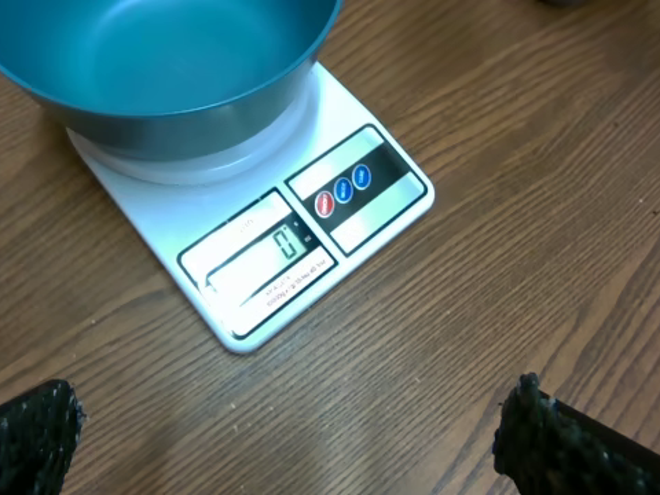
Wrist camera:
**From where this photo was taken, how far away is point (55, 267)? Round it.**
24 centimetres

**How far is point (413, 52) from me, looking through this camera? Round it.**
33 centimetres

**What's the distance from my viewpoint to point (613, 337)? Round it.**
27 centimetres

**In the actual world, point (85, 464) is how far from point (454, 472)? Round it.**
18 centimetres

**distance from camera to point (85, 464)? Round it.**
20 centimetres

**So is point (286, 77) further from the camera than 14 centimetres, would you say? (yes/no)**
yes

